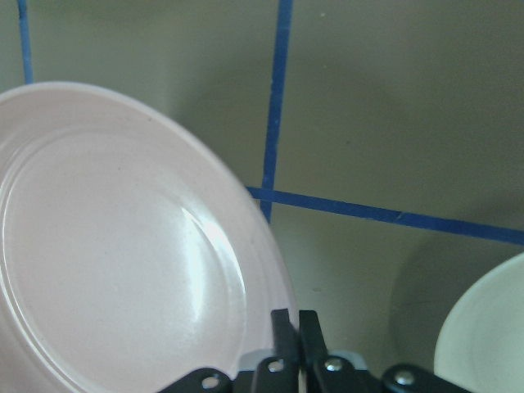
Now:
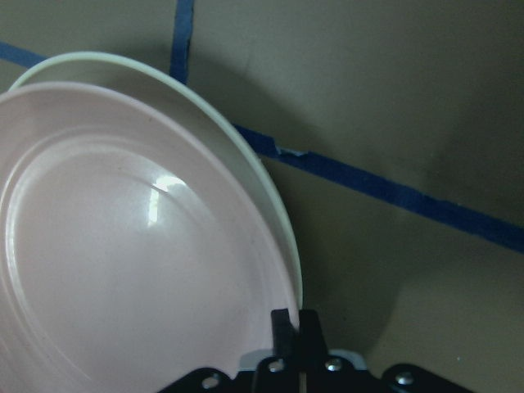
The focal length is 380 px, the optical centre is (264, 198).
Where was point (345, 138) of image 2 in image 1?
out of view
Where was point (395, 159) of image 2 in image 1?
out of view
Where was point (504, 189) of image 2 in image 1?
out of view
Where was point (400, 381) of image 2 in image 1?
on the gripper
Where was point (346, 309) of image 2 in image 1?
out of view
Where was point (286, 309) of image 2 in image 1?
on the gripper
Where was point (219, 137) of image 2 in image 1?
out of view
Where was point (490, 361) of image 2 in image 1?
out of view
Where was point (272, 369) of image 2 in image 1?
on the gripper
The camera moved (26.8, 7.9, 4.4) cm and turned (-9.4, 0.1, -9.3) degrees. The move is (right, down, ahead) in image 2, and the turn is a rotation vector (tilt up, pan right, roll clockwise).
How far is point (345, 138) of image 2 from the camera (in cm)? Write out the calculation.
Match in image 1: out of view, so can't triangulate
Depth by eye ~ 16.1 cm
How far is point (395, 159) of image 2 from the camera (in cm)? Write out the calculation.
Match in image 1: out of view, so can't triangulate
Depth by eye ~ 15.6 cm
